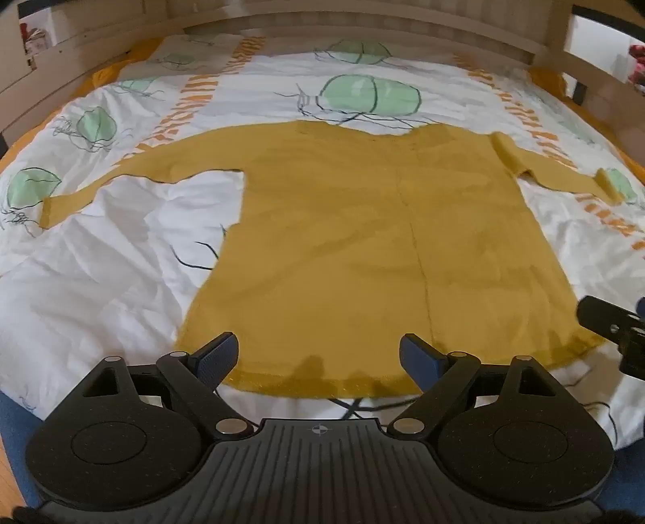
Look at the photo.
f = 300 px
Relative to the camera, the spot at pixel x=523, y=237 sits at a depth of 29.7cm.
The distance between the camera and the spot at pixel x=377, y=256 comes out to 28.6cm.
The spot at pixel x=346, y=415 lies at roughly 19.8cm from the camera.
